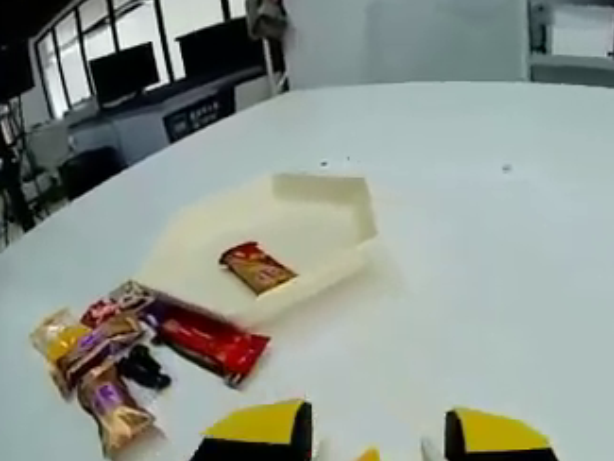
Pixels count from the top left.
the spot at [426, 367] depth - 20 centimeters
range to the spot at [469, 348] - 21 centimeters
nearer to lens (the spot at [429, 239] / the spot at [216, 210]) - the spot at [429, 239]
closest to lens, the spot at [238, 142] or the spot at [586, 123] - the spot at [586, 123]
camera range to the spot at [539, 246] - 27 centimeters
